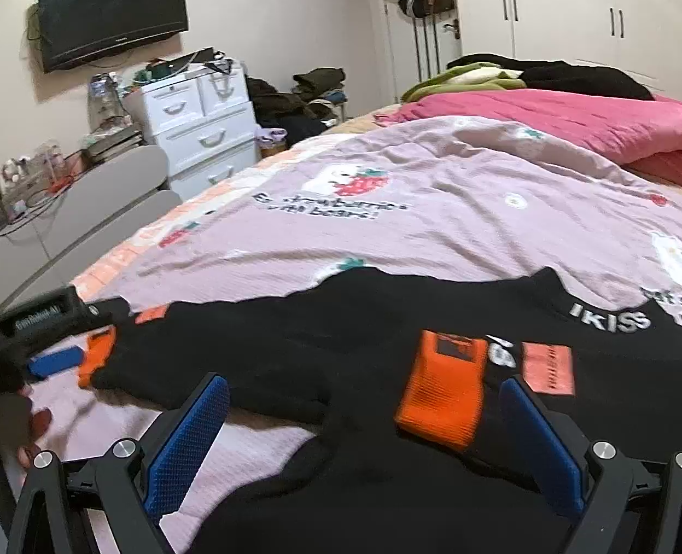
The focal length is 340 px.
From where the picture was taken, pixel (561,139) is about 502 millimeters away.
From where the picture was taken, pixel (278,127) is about 1587 millimeters away.
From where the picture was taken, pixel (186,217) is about 589 millimeters away.
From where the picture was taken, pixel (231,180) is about 734 millimeters away.
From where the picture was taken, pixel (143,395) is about 240 millimeters away.
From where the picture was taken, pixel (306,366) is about 234 millimeters away.
